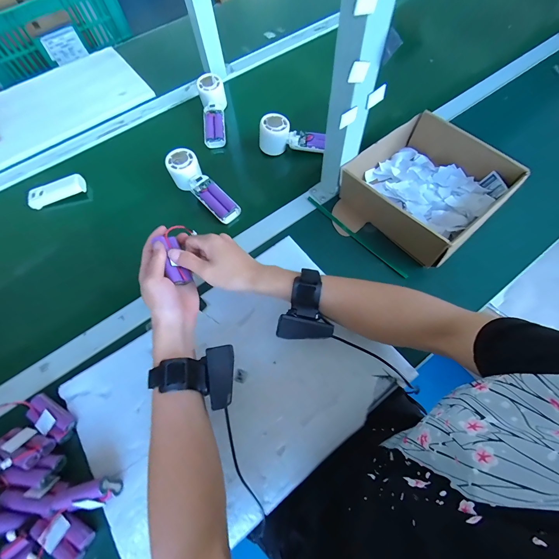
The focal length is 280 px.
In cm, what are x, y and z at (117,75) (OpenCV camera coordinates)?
(-41.0, -51.6, 70.0)

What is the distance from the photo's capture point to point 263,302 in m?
0.419

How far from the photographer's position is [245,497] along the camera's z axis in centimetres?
32.8

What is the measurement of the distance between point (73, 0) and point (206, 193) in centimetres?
90.2

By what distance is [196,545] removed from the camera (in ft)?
0.792

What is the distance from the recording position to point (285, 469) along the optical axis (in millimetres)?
338

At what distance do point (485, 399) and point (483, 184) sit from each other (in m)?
0.399

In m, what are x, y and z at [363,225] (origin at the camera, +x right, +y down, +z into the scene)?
(0.150, -0.097, 0.495)

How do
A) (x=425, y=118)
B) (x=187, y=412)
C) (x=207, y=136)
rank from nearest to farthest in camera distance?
1. (x=187, y=412)
2. (x=425, y=118)
3. (x=207, y=136)

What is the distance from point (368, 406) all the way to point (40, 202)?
2.241ft

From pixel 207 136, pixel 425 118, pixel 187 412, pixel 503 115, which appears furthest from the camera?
pixel 503 115

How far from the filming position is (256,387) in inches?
14.96

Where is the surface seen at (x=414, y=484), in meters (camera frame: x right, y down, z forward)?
(0.121, 0.183, 0.249)

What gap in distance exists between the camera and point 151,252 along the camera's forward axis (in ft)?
1.174

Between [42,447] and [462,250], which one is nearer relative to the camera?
[42,447]

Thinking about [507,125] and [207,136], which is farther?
[507,125]

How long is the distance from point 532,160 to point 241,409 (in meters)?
1.182

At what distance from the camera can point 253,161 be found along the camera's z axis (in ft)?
2.810

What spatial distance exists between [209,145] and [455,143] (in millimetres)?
462

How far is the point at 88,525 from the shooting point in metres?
0.325

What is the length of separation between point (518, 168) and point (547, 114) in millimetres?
577

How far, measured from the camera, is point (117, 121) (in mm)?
639

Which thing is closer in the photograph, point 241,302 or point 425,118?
point 241,302
